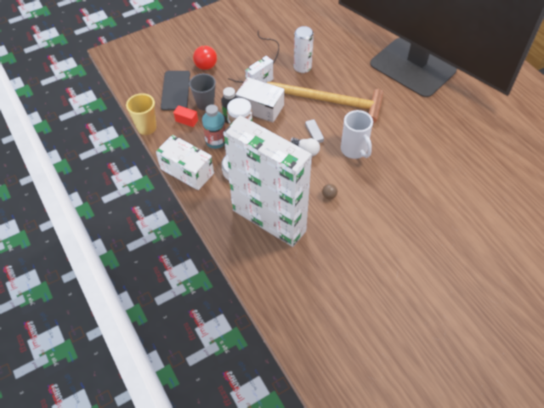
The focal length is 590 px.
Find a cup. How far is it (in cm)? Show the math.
Position in the image: (203, 86)
Edge pixels: (202, 74), (202, 110)
Apparent span = 110 − 74 = 36 px
Actual span ≈ 9.9 cm
Distance from the camera = focal length × actual span ÷ apparent span = 590 × 9.9 ÷ 36 = 162.2 cm
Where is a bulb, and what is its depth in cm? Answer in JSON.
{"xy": [307, 144], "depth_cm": 154.6}
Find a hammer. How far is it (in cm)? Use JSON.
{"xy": [337, 98], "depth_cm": 166.8}
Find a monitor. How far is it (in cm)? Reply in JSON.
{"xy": [453, 38], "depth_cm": 159.1}
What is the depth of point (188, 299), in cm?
226.2
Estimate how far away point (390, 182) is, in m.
1.528
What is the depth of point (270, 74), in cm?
172.0
